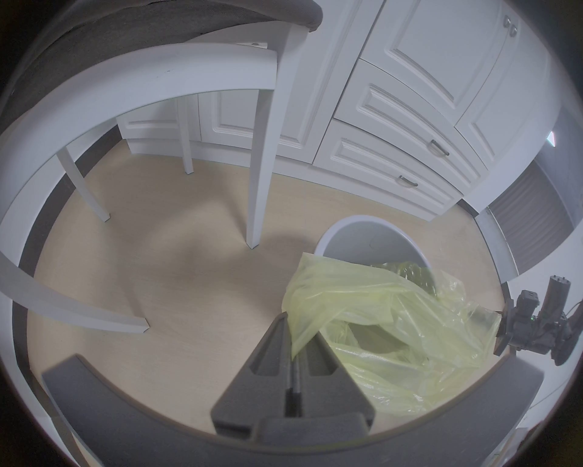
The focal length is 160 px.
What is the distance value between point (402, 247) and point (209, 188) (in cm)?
54.6

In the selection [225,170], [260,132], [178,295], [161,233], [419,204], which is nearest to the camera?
[260,132]

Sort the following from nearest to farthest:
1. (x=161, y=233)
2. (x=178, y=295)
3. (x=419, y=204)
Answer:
1. (x=178, y=295)
2. (x=161, y=233)
3. (x=419, y=204)

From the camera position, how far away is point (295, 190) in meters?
0.564

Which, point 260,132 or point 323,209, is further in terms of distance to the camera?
point 323,209

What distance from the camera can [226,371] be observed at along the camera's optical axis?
243mm

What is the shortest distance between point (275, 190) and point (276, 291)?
0.336 meters

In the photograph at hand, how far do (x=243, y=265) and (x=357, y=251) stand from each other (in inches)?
10.37

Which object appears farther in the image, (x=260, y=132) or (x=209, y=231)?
(x=209, y=231)

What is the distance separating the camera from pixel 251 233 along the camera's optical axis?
1.130 ft

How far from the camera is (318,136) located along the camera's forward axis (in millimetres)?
442

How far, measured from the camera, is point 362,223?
0.217 m

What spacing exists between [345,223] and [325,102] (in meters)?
0.381

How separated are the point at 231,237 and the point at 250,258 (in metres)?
0.079

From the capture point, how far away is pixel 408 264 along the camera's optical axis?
0.739 feet

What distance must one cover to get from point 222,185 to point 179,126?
227 millimetres

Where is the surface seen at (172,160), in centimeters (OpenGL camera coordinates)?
(-46.7, 28.7, -49.5)

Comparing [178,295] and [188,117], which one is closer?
[178,295]

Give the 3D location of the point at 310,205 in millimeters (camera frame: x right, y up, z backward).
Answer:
(66, 101, -543)

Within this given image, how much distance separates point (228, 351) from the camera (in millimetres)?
267

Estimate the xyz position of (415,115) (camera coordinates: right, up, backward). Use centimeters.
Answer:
(37.4, 35.5, -32.3)

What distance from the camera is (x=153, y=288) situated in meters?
0.281

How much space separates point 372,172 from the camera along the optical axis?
533mm
